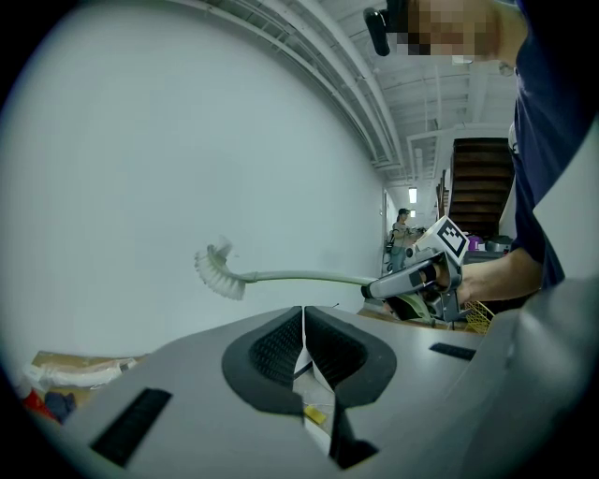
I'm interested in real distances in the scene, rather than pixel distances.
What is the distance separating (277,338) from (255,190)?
2.234 ft

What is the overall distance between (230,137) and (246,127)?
11.7cm

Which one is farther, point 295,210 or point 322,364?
point 295,210

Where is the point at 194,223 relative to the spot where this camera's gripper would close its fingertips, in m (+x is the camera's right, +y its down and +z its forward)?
(-0.406, -0.114, 0.353)

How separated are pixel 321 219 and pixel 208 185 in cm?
77.9

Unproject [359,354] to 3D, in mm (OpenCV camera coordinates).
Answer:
(30, 57, 55)

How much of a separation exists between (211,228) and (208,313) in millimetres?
355

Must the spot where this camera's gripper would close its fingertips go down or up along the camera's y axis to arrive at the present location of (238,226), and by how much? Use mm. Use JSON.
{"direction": "up", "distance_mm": 107}

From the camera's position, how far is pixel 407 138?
144.7 centimetres

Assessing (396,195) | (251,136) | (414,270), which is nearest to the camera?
(414,270)

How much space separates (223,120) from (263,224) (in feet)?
1.806

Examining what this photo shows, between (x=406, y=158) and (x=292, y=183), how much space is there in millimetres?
2704

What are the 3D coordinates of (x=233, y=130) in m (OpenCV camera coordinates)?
(-0.313, -0.516, 0.540)

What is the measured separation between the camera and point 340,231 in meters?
1.278

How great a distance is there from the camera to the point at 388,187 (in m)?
3.079

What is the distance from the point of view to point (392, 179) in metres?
2.948

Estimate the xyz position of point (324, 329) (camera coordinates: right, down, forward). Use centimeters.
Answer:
(1.6, 5.7, 8.0)

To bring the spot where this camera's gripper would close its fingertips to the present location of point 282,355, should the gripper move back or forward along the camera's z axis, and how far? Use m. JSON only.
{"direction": "back", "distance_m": 0.035}

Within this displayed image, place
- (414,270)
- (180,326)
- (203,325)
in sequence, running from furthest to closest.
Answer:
(203,325)
(180,326)
(414,270)

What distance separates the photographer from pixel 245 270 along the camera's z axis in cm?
62.4

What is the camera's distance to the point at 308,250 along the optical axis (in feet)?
3.111

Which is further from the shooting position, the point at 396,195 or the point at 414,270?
the point at 396,195

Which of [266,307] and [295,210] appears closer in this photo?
[266,307]

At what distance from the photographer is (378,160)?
2.070 m

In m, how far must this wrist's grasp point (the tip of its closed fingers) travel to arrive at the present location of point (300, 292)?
0.849

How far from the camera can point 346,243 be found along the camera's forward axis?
1382 millimetres

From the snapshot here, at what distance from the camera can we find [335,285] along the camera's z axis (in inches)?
49.06
